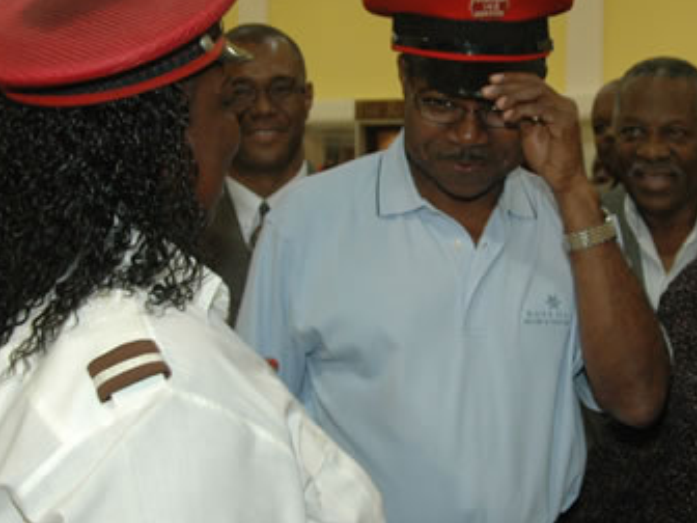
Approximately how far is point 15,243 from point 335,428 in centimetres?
102

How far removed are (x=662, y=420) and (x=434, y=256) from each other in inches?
23.4

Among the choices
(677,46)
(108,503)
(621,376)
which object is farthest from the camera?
(677,46)

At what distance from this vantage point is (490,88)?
2.10 m

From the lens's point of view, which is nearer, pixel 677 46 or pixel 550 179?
pixel 550 179

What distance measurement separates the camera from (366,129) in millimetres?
12220

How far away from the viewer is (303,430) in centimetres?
132

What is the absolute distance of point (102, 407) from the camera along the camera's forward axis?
3.73 feet

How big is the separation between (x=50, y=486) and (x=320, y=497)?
327 millimetres

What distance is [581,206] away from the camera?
2102mm

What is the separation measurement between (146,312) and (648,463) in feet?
4.63

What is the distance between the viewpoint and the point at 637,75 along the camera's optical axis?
3407 mm

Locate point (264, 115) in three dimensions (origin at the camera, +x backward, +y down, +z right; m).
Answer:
(-3.55, -0.46, -0.27)

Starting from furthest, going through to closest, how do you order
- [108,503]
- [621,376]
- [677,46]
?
1. [677,46]
2. [621,376]
3. [108,503]

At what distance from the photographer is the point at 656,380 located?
7.01ft

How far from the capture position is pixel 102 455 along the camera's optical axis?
1105mm

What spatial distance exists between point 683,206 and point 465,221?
1.28 meters

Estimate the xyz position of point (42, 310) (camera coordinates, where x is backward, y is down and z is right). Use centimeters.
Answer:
(-126, 5, -34)

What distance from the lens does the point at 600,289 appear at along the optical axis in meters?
2.08

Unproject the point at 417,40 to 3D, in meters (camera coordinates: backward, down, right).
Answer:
(-2.22, -0.44, 0.14)

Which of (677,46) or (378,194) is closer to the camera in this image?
(378,194)

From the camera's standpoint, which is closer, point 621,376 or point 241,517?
point 241,517

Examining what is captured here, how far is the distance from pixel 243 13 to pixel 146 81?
1112cm
